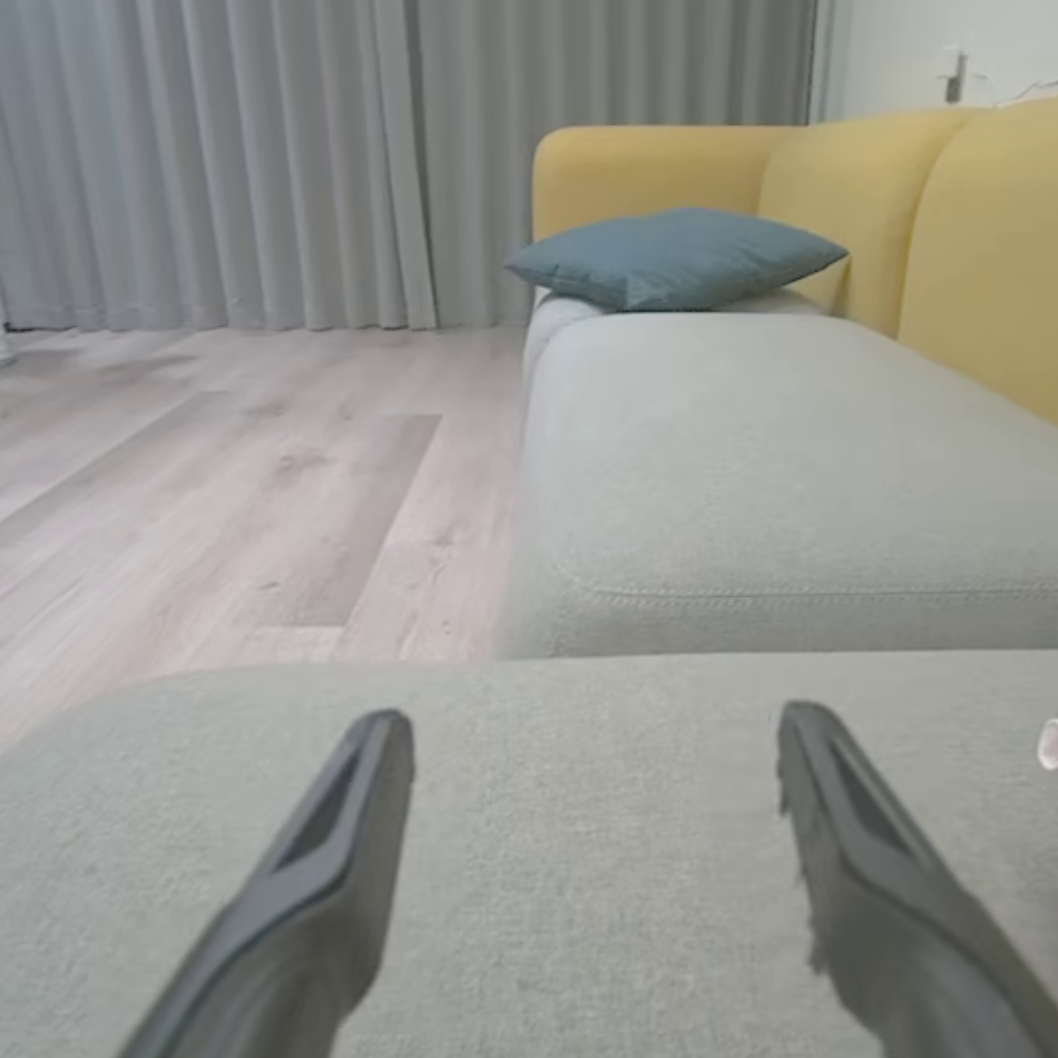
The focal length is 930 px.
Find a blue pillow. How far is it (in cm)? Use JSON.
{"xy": [685, 259], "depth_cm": 161.1}
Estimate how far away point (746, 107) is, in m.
3.327
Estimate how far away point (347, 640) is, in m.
1.278
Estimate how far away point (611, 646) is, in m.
0.620
